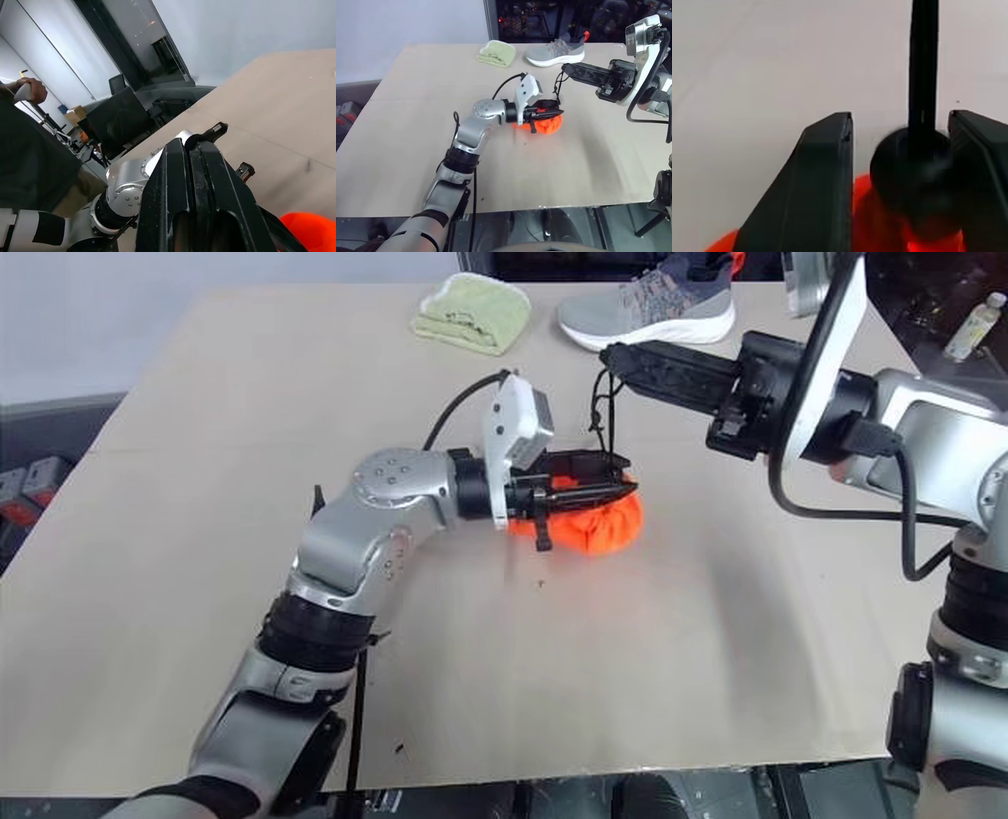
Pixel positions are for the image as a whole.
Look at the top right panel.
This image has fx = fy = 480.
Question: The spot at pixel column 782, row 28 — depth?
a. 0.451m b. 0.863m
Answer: a. 0.451m

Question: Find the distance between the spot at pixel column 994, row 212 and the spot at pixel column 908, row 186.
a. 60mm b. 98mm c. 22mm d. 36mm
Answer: c. 22mm

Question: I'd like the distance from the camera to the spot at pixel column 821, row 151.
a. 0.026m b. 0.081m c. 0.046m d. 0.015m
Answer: b. 0.081m

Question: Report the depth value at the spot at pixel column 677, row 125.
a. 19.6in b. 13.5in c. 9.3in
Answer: b. 13.5in

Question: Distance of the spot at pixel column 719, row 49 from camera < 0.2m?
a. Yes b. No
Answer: b. No

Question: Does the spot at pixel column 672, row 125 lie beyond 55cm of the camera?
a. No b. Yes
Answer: a. No

